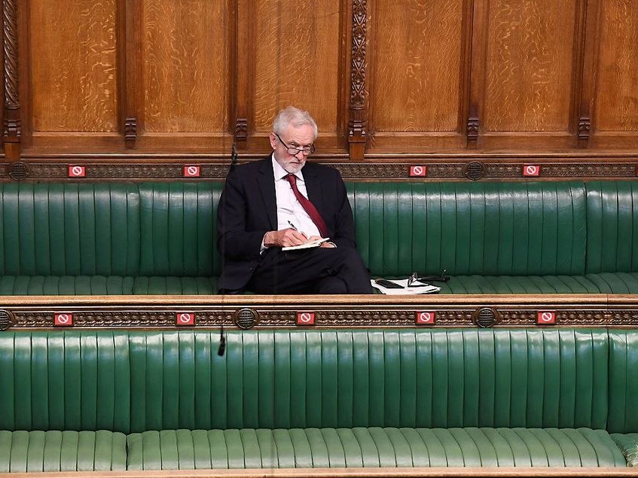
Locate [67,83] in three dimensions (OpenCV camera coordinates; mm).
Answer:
(-1466, -909, 13665)

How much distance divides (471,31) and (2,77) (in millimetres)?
2796

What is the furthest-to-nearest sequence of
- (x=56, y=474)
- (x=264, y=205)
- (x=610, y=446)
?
(x=264, y=205) → (x=610, y=446) → (x=56, y=474)

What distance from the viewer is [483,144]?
1424cm

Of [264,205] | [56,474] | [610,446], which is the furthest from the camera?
[264,205]

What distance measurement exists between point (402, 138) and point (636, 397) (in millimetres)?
4102

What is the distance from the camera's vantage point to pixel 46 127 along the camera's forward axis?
1371 cm

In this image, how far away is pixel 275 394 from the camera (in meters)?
10.1

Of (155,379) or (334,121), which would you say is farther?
(334,121)

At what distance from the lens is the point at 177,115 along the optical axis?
1388 cm

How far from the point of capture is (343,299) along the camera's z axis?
10.3 metres

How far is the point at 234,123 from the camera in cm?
1388

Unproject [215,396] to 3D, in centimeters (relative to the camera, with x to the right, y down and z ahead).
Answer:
(-45, 68, 1007)

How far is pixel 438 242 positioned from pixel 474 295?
3.06 metres

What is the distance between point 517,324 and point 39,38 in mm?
4246

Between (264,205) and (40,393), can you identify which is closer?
(40,393)

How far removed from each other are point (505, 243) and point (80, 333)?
13.3ft

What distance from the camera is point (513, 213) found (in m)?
13.5

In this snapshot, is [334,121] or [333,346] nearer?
[333,346]

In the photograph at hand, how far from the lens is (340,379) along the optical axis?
33.5 feet

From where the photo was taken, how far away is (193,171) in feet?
44.7

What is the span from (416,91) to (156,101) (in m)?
1.56

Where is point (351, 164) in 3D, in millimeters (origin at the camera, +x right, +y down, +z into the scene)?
(191, -439, 13831)
